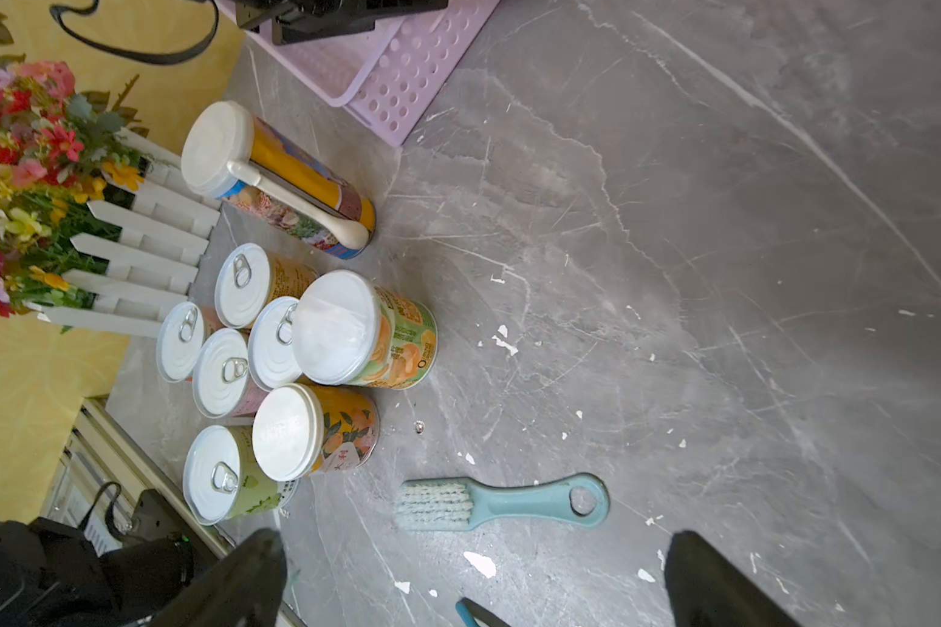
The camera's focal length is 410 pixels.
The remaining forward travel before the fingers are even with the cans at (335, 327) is 18.6 cm.
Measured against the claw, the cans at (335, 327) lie left.
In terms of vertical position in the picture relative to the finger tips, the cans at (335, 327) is further up.
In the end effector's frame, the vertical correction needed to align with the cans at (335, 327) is 4.3 cm down.
